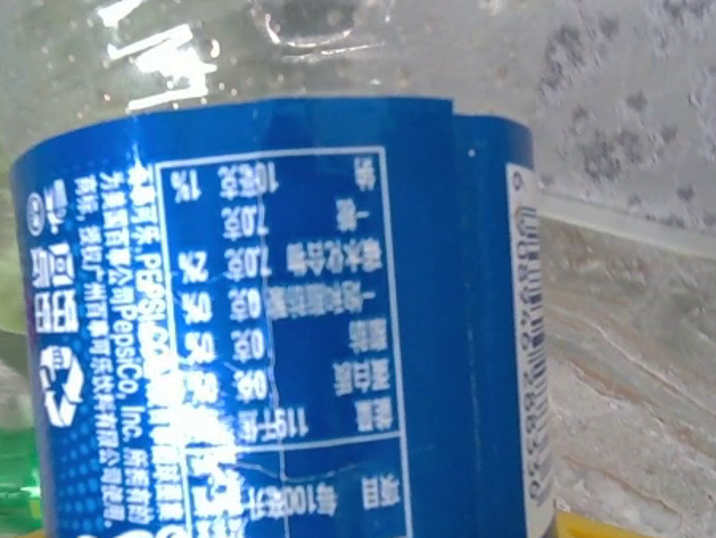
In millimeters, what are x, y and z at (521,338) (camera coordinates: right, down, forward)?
(16, 7, 62)

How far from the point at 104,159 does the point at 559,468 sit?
14.19 inches

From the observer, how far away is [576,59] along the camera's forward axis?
0.40 m

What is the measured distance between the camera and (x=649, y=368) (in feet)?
1.30

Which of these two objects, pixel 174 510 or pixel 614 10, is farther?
pixel 614 10

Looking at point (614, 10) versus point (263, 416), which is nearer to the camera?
point (263, 416)

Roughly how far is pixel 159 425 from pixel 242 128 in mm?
26

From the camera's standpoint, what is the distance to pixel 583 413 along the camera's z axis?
1.247ft

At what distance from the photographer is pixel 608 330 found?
1.349 feet

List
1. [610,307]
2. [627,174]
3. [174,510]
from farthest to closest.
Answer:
1. [627,174]
2. [610,307]
3. [174,510]

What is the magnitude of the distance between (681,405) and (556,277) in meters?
0.11

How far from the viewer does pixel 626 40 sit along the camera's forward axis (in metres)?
0.38

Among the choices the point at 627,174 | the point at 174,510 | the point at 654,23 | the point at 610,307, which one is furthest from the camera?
the point at 627,174

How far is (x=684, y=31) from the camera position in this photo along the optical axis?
1.203ft

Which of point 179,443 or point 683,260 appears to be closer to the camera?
point 179,443

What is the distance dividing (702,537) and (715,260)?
194 mm

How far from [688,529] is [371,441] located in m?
0.37

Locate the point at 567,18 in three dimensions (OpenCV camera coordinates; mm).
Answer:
(121, -146, 380)

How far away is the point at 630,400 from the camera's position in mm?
385

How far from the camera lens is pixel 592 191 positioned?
1.574 ft

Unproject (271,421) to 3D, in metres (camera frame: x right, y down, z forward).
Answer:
(-0.007, 0.012, 0.050)

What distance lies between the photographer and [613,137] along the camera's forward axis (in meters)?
0.44

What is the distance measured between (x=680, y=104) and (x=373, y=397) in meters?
0.42
